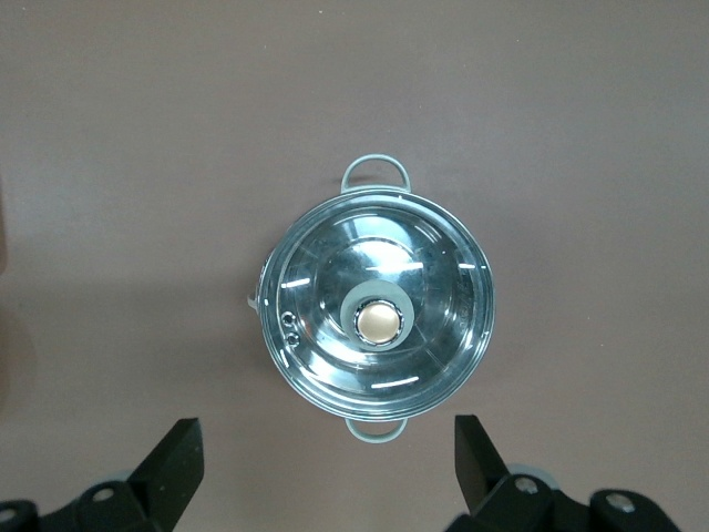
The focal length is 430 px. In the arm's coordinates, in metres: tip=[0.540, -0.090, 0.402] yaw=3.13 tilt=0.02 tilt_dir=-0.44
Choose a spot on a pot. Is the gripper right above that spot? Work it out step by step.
Pot: at (372, 299)
Spot straight below the gripper: (348, 304)
Offset right in the image ≈ 0.022 m
Offset up in the image ≈ 0.005 m
Image right, in the arm's axes = (cos(yaw), sin(yaw)) = (cos(3.13), sin(3.13)) = (-1.000, 0.012)
Image up, in the arm's axes = (-sin(yaw), cos(yaw)) = (-0.012, -1.000)
Move = offset right × image right + offset up × image up = 0.022 × (-1.000, 0.012) + 0.005 × (-0.012, -1.000) = (-0.022, -0.005) m
New position = tip + move = (0.540, -0.090) + (-0.022, -0.005) = (0.518, -0.095) m
Length of the move = √((-0.022)² + (-0.005)²) = 0.023 m
Lined up (within 0.02 m)? 0.023 ≥ 0.02, so no
